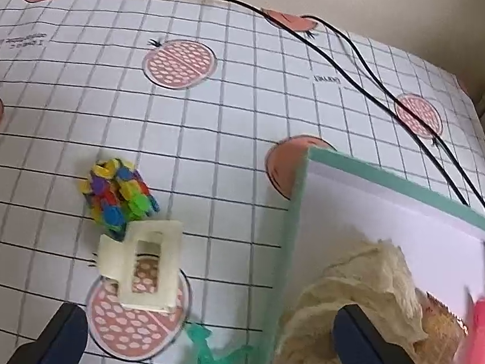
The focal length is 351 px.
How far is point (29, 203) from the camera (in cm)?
22.8
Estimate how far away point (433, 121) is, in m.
0.326
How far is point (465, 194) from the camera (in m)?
0.291
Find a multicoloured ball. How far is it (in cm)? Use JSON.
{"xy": [118, 196], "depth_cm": 20.9}
